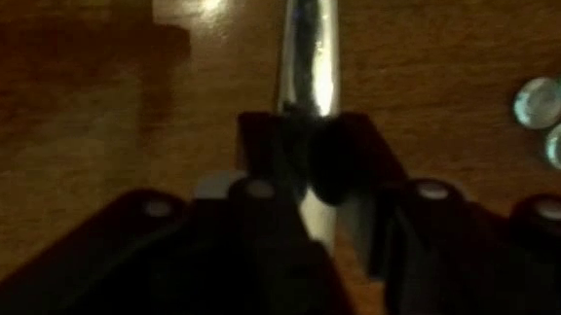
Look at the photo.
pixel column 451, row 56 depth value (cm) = 27.7
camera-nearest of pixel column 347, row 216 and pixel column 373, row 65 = pixel column 347, row 216
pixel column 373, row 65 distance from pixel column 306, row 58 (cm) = 10.2
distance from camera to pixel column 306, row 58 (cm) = 16.9
